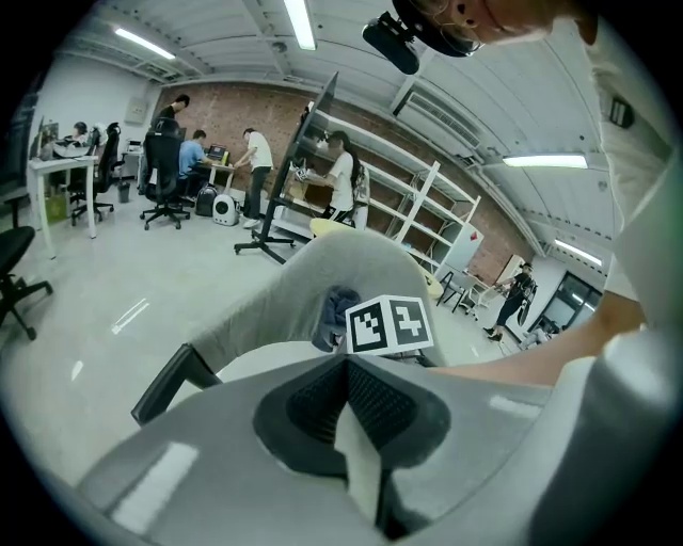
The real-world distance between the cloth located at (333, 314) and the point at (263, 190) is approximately 321 cm.
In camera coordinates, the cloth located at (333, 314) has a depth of 31 cm.
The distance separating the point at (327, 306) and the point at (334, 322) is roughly 4 cm.
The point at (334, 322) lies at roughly 31 cm from the camera.
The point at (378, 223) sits 289 cm from the camera.
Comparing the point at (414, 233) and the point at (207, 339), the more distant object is the point at (414, 233).
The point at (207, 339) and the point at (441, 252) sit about 327 cm from each other.
